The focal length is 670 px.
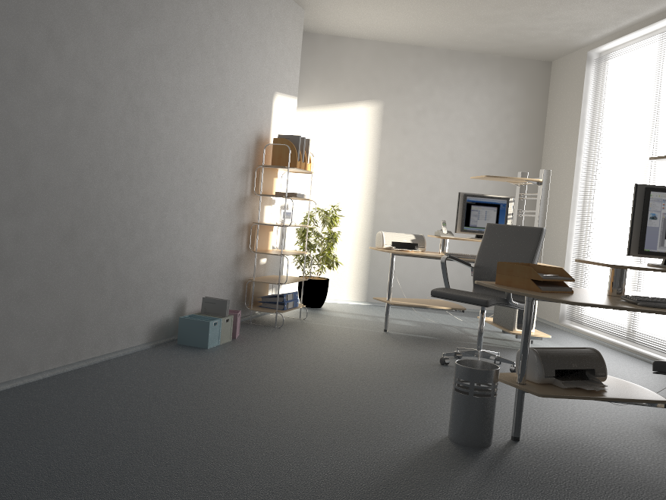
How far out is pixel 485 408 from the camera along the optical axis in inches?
123

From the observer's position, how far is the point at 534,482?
2775mm

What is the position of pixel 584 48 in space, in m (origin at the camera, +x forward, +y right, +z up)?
(7.19, 2.66, 2.14)

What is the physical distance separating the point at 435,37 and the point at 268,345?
408 cm

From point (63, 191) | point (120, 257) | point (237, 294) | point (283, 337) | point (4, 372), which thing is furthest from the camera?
point (237, 294)

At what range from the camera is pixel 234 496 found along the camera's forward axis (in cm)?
237

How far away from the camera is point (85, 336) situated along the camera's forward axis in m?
3.96

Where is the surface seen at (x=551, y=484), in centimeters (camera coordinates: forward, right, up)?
(277, 89, -96)

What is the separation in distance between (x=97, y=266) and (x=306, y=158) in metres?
2.57

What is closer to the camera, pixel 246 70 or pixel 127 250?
pixel 127 250

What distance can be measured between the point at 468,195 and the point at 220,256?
2.34 meters

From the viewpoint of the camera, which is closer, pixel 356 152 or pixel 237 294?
pixel 237 294

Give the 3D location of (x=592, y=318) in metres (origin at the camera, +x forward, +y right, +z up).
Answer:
(6.97, 2.66, -0.70)

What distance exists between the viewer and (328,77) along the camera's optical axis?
7.53 metres

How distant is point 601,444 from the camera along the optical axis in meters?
3.36

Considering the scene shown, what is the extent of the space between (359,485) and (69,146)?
240 centimetres

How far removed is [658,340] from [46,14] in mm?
5186

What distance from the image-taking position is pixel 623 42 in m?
6.66

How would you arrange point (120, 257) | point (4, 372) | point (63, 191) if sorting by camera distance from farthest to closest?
1. point (120, 257)
2. point (63, 191)
3. point (4, 372)

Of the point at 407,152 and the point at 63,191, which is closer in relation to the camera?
the point at 63,191

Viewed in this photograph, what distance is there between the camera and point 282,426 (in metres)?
3.19

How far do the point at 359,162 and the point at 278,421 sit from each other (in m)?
4.79

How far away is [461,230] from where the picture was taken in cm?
621
